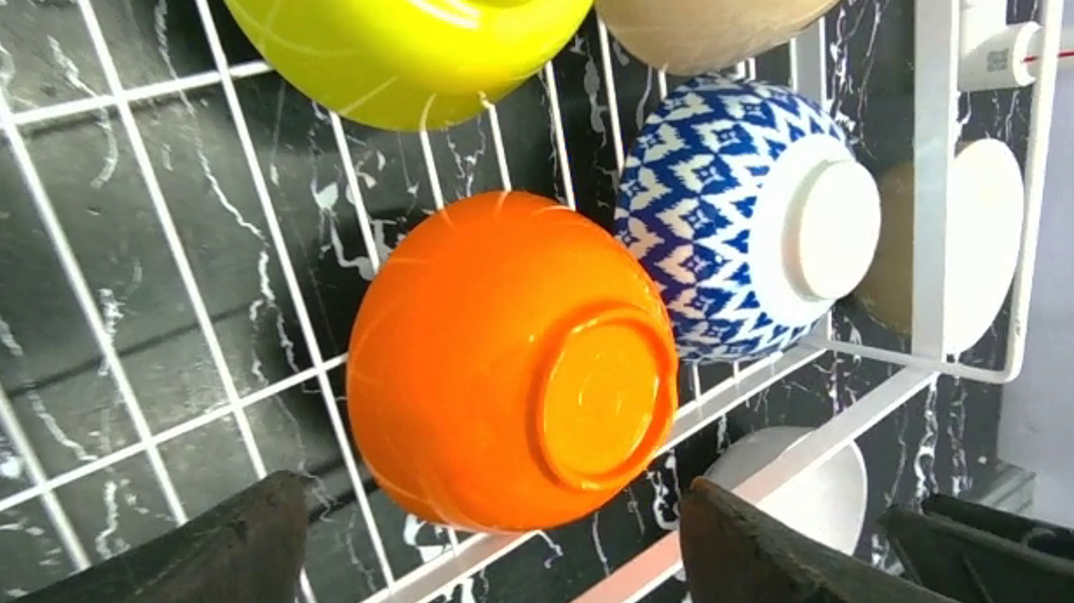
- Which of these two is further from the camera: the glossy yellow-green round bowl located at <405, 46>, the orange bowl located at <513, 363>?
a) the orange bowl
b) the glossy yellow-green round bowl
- a
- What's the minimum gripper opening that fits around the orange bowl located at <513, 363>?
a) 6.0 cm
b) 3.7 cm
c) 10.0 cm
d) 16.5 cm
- c
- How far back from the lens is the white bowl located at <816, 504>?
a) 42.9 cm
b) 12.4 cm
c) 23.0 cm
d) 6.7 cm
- a
